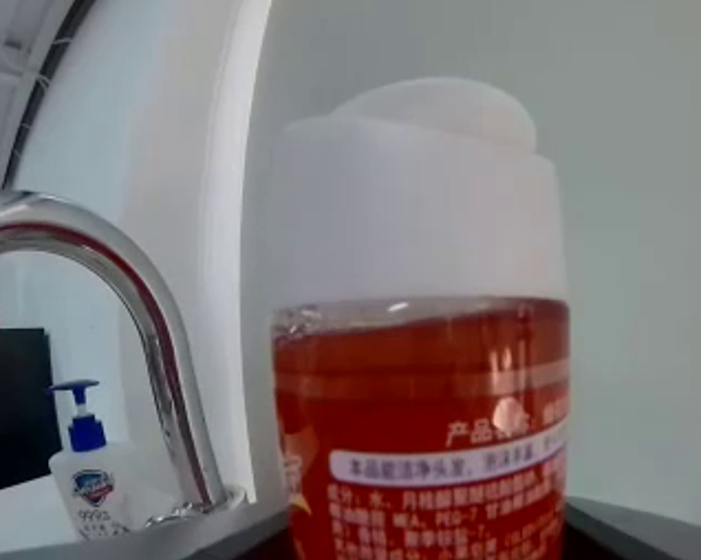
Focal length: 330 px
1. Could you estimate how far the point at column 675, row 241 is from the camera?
19.1 centimeters
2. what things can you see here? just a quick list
red bottle with white cap, chrome faucet, white pump bottle, black object, pale walls
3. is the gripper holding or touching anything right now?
no gripper fingers are visible, so i can't tell if it's touching anything.
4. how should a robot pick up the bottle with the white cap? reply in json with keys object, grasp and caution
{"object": "red bottle with white cap", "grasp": "close around the sides of the body below the cap", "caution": "keep it upright and don't squeeze too hard, there's liquid inside"}
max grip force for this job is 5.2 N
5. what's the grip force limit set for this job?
5.2 N
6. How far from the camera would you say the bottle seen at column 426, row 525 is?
4.5 centimeters
